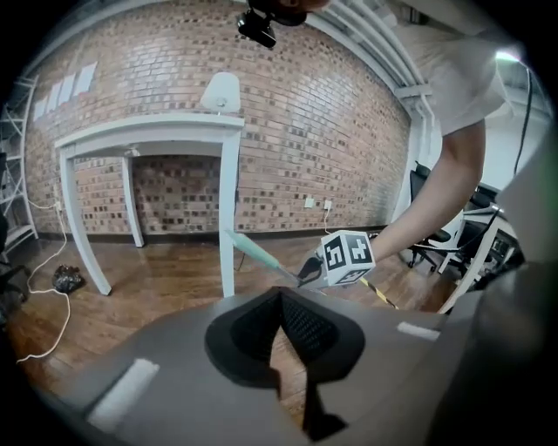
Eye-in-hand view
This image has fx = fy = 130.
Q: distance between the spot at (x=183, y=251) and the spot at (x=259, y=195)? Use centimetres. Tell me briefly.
It's about 74.9 cm.
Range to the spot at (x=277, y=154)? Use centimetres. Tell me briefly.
It's about 99.2 cm away.
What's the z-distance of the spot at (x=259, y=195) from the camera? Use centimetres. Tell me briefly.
106.7 cm, roughly.
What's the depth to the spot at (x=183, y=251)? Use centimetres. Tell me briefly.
About 86.8 cm.
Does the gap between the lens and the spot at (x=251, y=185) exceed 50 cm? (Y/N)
Y
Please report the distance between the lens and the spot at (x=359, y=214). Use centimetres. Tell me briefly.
Looks like 168.9 cm.
